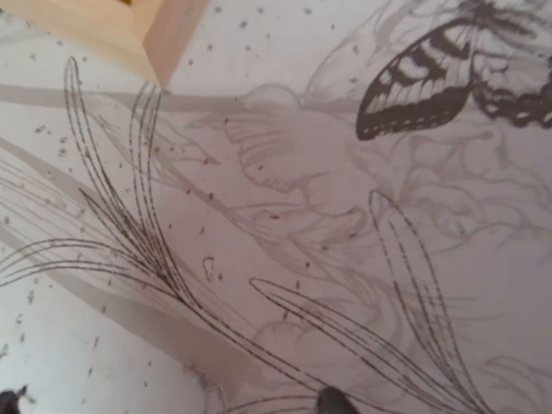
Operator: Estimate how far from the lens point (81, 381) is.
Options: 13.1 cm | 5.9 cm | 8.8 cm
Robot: 13.1 cm
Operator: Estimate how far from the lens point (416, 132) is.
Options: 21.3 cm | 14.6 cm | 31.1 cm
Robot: 14.6 cm
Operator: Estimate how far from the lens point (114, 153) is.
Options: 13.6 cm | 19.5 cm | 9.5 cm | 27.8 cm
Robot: 13.6 cm
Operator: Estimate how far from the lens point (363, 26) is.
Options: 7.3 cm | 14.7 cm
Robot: 14.7 cm
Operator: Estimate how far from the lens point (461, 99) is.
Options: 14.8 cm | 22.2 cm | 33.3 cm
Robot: 14.8 cm
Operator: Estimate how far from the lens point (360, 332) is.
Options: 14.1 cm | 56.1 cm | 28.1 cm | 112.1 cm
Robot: 14.1 cm
